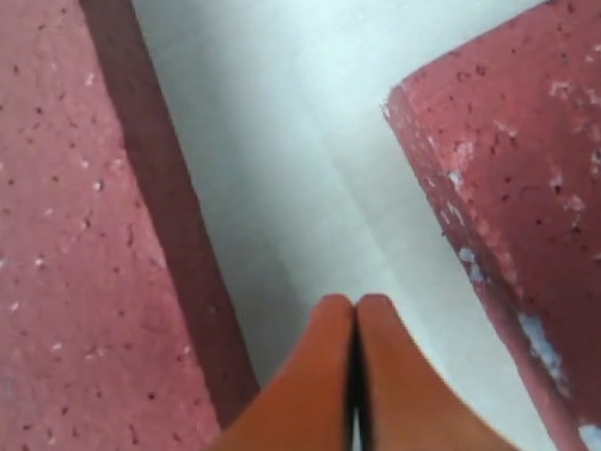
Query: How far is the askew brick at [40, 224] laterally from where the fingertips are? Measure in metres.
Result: left by 0.063 m
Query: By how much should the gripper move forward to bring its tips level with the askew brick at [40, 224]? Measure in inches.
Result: approx. 0.3 in
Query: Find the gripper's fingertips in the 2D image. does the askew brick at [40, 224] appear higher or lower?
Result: higher
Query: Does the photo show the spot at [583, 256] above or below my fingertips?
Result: above
